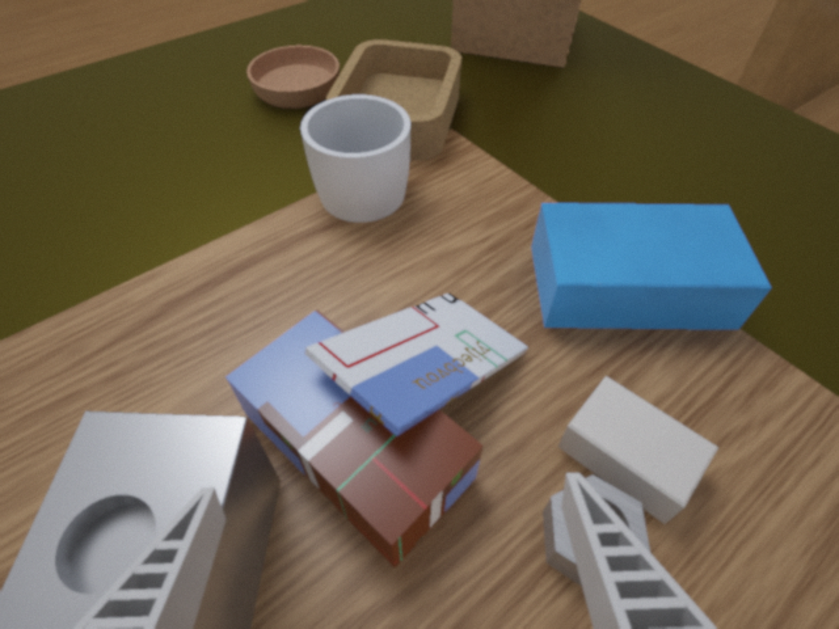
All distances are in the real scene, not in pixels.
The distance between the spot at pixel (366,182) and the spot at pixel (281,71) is 18.8 centimeters.
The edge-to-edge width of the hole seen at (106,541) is 2.6 centimeters.
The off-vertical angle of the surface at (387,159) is 0°.
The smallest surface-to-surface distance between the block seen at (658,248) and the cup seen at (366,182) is 7.7 centimeters.
